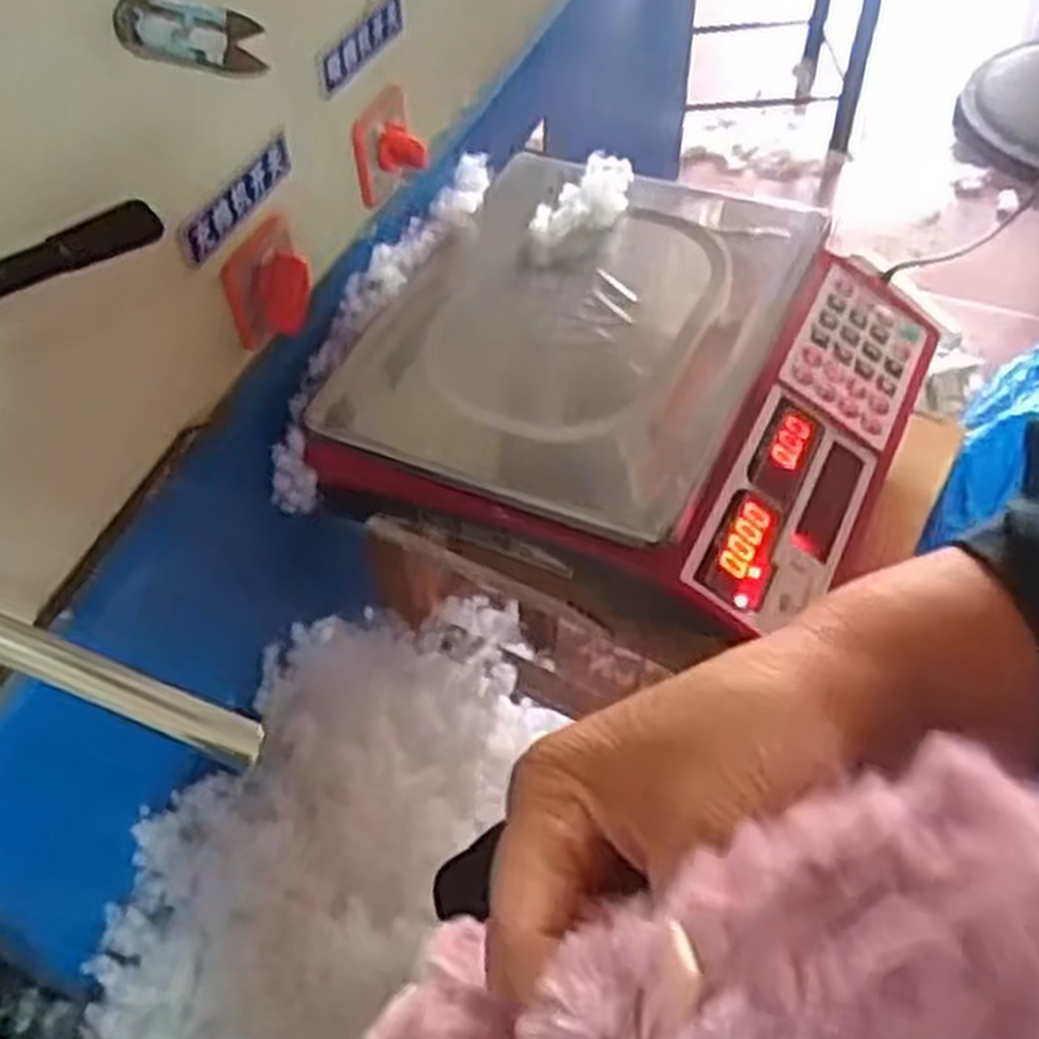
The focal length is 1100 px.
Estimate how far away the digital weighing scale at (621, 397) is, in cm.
67.9
